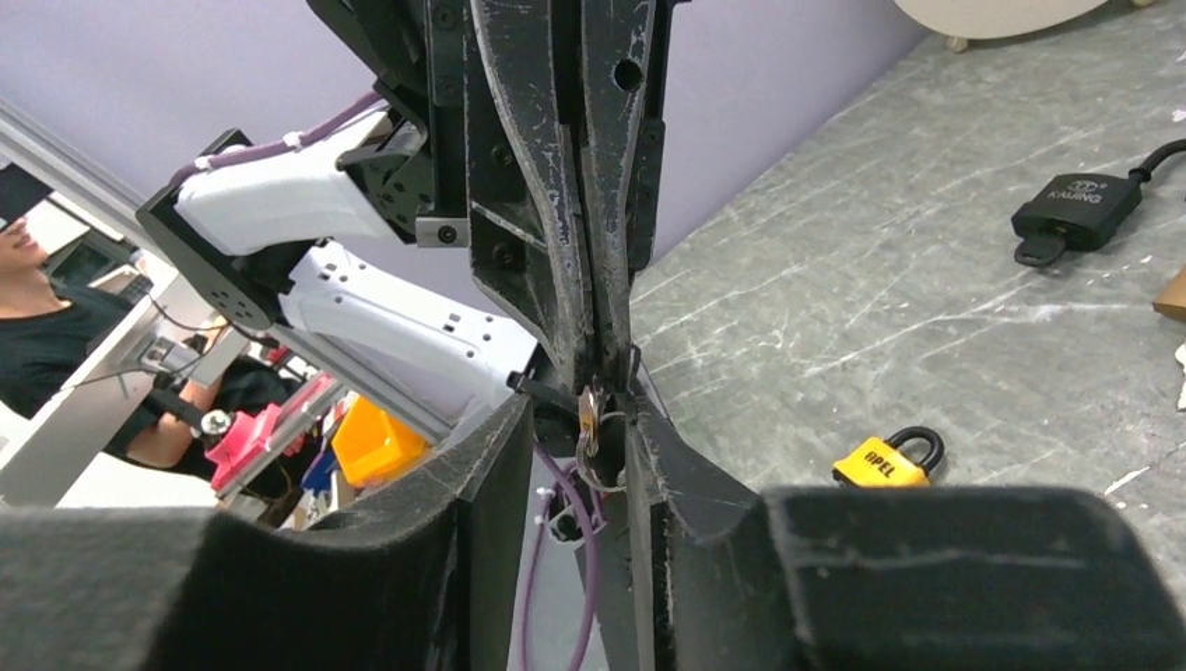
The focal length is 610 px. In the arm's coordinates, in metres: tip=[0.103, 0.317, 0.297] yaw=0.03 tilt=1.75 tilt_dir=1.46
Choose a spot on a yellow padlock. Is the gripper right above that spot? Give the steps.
Yellow padlock: pixel (874, 467)
Going straight down, the gripper lands: below the picture
Gap right in the picture ≈ 0.020 m
Gap up in the picture ≈ 0.142 m
Picture right, in the arm's axes = (cos(yaw), sin(yaw)) = (cos(0.03), sin(0.03)) = (1.000, 0.030)
Picture up, in the arm's axes = (-sin(yaw), cos(yaw)) = (-0.030, 1.000)
Move = gap right × picture right + gap up × picture up = 0.020 × (1.000, 0.030) + 0.142 × (-0.030, 1.000) = (0.016, 0.143) m
Goal = tip + move = (0.103, 0.317) + (0.016, 0.143) = (0.119, 0.460) m
Length of the move = √(0.016² + 0.143²) = 0.144 m
Lined up (within 0.02 m)? 0.144 ≥ 0.02, so no
